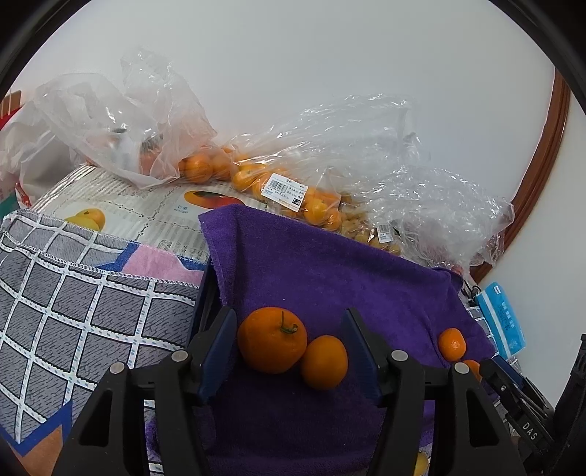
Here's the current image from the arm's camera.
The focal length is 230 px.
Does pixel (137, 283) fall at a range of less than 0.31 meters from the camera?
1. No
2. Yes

2

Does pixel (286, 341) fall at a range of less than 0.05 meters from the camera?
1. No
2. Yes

1

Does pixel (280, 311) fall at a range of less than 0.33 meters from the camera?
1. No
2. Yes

2

